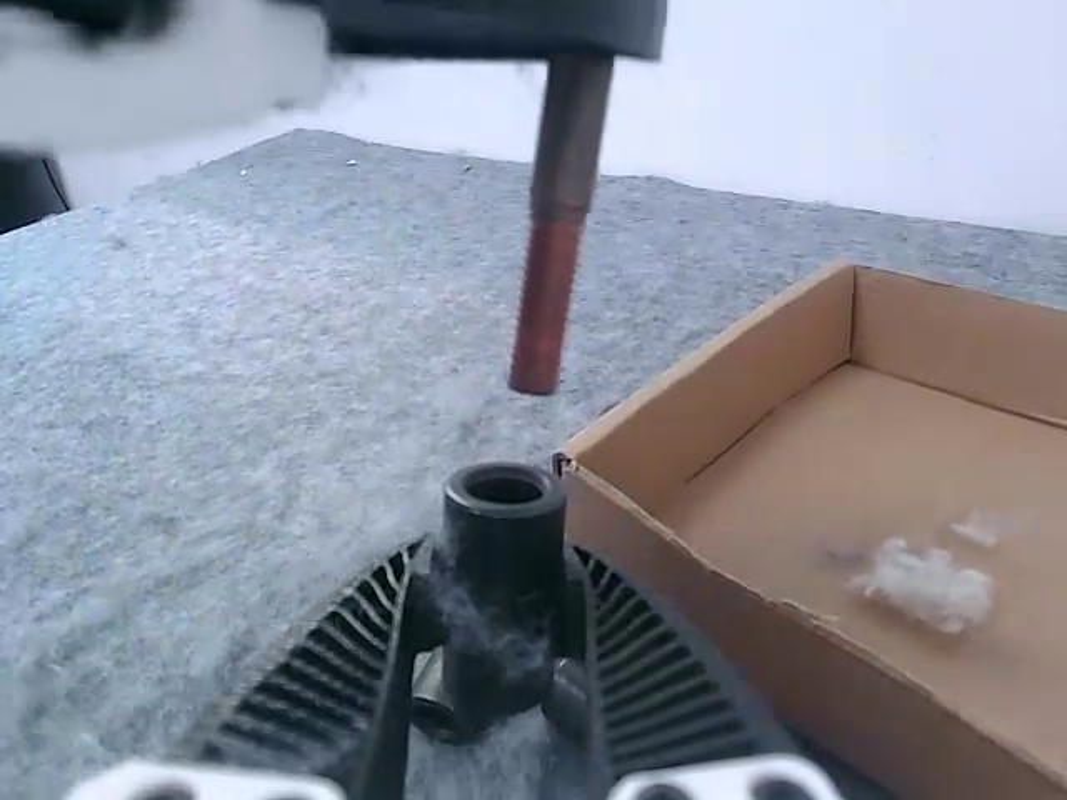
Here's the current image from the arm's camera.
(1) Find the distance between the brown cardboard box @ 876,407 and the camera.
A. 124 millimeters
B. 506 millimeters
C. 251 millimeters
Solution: C
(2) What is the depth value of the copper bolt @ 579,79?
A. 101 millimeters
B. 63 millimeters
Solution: A
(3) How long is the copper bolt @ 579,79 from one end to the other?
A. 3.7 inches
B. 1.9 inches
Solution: B
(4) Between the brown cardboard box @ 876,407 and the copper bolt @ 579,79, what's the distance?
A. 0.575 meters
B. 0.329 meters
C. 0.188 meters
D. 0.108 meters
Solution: C
